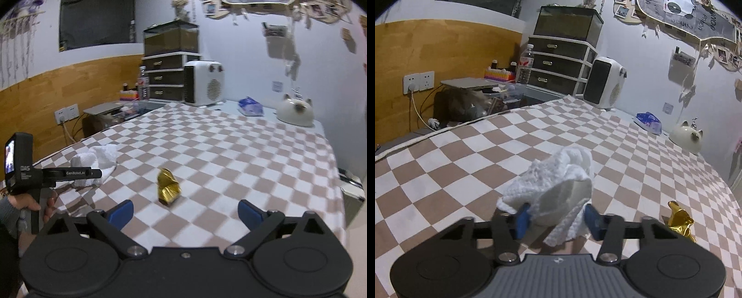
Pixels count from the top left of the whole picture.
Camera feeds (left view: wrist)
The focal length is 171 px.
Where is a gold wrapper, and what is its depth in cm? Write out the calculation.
Location: (168, 185)
Edges: (157, 187), (180, 186)
Span in pixels = √((180 - 157)² + (187 - 186)²) = 23 px
Actual span ≈ 4.1 cm
Depth = focal length × actual span / span in pixels = 171 × 4.1 / 23 = 30.5 cm
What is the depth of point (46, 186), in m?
0.189
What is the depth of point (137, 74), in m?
1.218
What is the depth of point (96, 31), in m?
0.853
